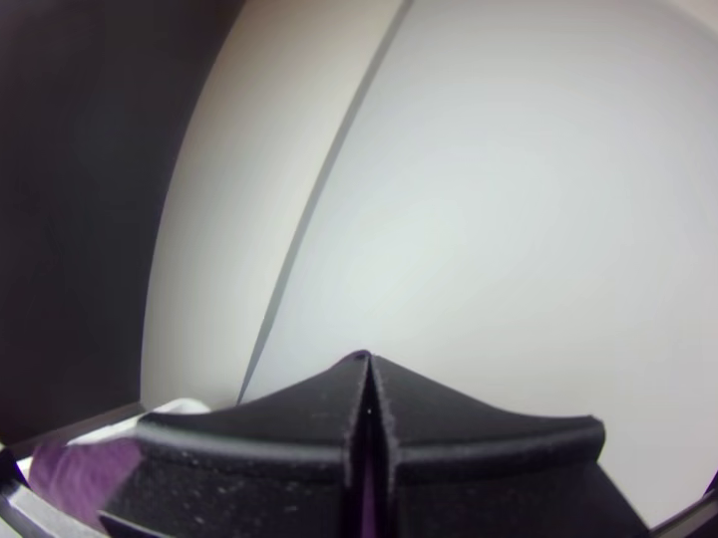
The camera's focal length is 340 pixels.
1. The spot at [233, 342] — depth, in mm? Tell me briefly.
The camera sees the spot at [233, 342] at a depth of 853 mm.
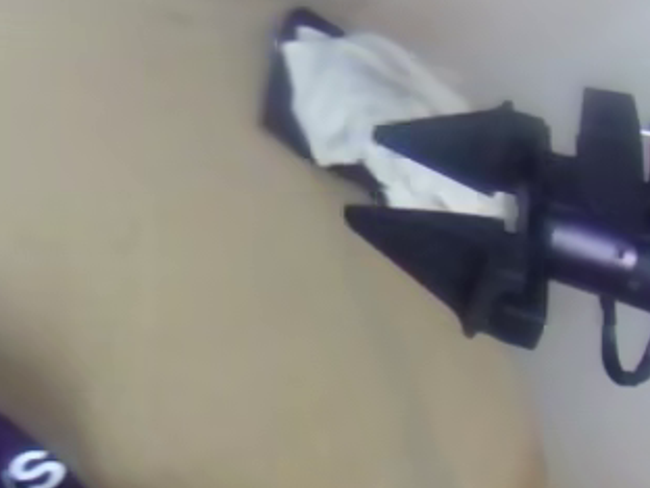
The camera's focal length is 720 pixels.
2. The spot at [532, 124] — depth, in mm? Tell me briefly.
The camera sees the spot at [532, 124] at a depth of 394 mm.
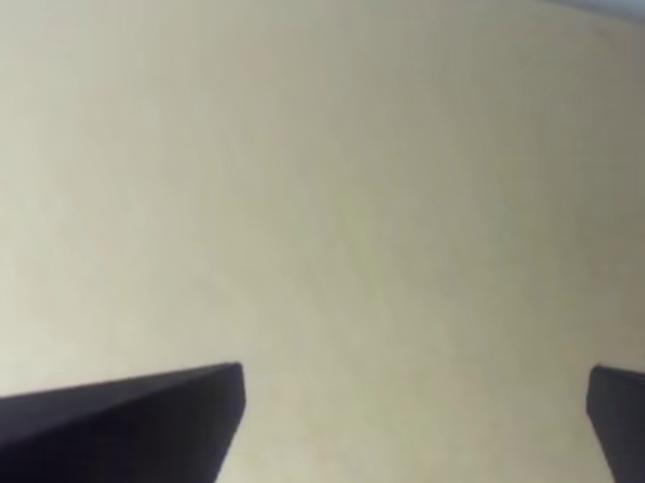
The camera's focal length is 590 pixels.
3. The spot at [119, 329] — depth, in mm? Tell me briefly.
The camera sees the spot at [119, 329] at a depth of 335 mm.
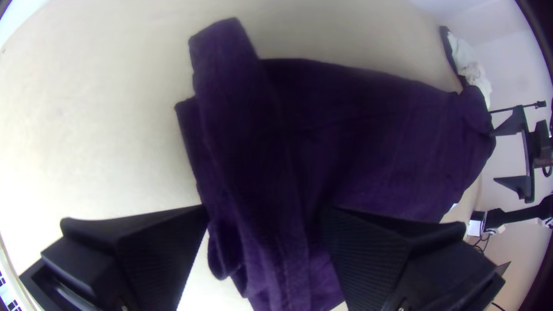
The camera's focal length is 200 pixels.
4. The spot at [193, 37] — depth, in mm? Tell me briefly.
The camera sees the spot at [193, 37] at a depth of 120 mm.
